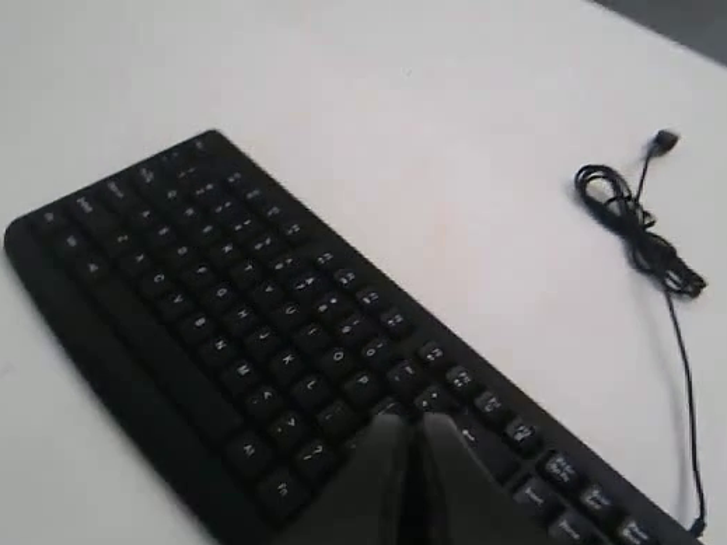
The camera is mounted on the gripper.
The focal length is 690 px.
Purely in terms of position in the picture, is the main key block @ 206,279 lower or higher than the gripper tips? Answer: higher
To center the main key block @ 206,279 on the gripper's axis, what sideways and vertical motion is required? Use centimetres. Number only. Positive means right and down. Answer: [-10.0, 3.8]
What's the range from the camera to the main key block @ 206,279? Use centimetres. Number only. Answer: 36.2
